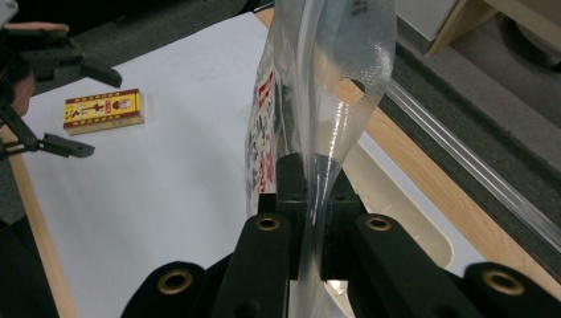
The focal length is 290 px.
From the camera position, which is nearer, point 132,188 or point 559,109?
point 132,188

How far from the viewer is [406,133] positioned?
1224 millimetres

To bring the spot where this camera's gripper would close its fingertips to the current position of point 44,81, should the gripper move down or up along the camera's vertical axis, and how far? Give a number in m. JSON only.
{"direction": "up", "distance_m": 0.084}

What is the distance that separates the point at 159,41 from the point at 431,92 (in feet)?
4.37

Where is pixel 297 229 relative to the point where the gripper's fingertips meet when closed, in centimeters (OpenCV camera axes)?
(-0.4, 1.4, -3.1)

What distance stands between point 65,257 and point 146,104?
10.58 inches

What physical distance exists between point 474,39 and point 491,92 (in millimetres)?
348

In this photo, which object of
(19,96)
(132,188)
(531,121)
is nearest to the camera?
(19,96)

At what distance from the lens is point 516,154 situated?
1.17m

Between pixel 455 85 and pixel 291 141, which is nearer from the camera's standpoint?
pixel 291 141

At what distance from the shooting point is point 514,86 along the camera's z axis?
1332 millimetres

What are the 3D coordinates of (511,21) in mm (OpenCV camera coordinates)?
(1242, -733, 1532)

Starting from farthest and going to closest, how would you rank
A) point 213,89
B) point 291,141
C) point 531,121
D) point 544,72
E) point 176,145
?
point 544,72
point 531,121
point 213,89
point 176,145
point 291,141

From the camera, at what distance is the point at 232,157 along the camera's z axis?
0.47 m

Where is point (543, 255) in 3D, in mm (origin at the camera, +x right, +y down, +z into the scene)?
(923, 338, 1003)

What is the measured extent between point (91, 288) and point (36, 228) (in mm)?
129

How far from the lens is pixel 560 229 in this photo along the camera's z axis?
103.2cm

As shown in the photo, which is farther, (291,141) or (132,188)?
(132,188)

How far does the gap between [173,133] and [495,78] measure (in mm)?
1519

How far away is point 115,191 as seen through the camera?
0.44 metres

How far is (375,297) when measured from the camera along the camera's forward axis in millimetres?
61

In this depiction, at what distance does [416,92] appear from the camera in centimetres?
131.4

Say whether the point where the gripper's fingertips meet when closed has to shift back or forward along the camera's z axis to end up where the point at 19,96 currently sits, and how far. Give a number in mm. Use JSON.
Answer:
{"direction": "forward", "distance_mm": 162}

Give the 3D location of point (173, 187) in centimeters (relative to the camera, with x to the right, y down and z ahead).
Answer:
(-16.3, 4.5, 44.3)

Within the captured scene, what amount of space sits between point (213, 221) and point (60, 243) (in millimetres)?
215

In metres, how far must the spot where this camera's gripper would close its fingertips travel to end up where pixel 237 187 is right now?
0.34

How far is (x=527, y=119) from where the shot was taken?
1.25 meters
